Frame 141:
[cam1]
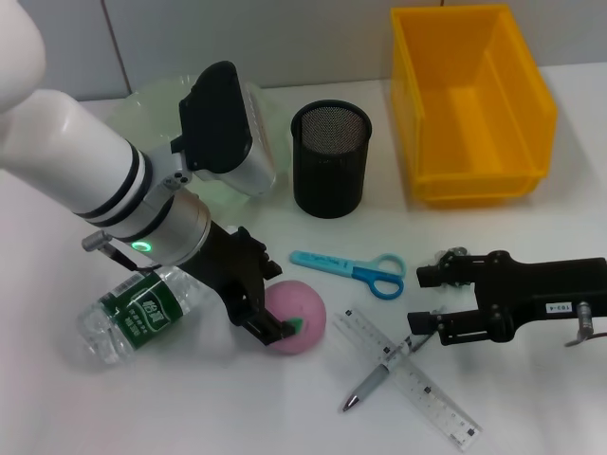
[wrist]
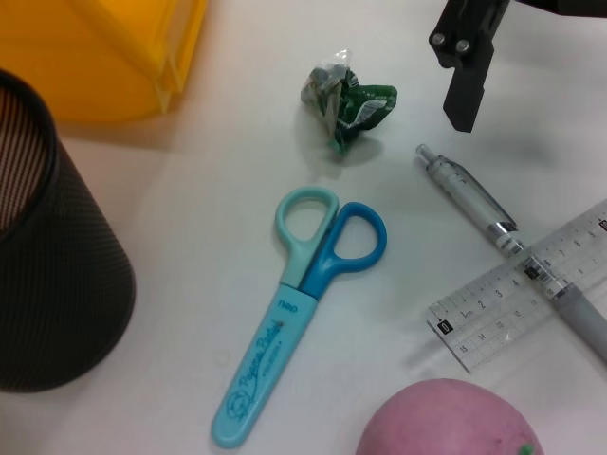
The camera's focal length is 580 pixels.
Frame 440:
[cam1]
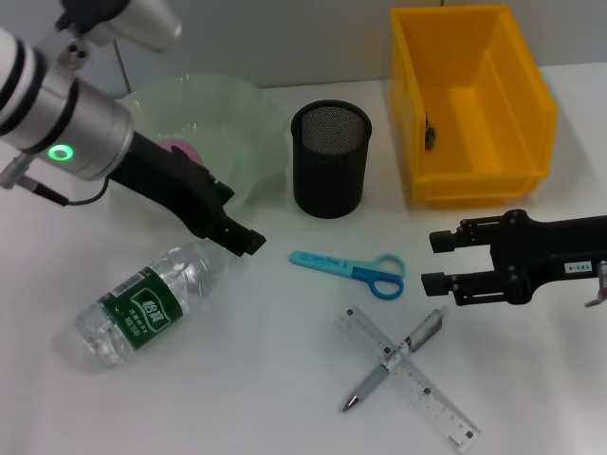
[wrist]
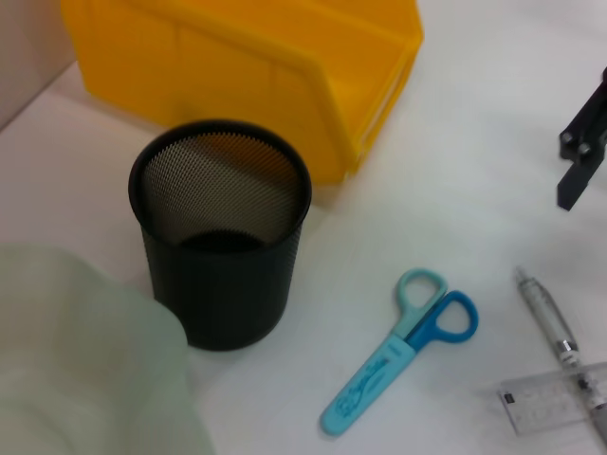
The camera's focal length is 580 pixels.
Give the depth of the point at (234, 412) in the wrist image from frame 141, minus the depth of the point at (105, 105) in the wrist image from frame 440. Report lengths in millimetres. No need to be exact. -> -200 mm
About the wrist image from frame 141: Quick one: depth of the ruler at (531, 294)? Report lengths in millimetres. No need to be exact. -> 246 mm
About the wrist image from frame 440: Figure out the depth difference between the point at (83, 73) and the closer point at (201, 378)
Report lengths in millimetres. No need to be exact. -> 90 mm
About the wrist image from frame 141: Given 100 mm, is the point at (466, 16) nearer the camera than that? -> Nope
